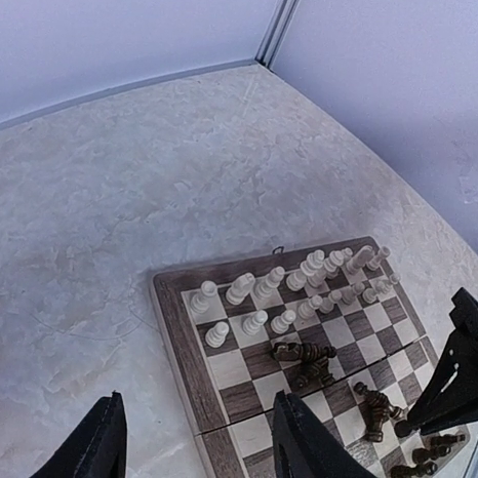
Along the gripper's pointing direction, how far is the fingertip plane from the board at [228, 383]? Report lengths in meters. ~0.131 m
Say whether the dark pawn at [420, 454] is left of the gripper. No
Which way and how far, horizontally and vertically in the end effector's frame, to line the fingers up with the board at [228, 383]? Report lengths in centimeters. Right: 2.7 cm, down: 14.2 cm
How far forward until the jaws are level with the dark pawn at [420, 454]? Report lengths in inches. ~2.8 in
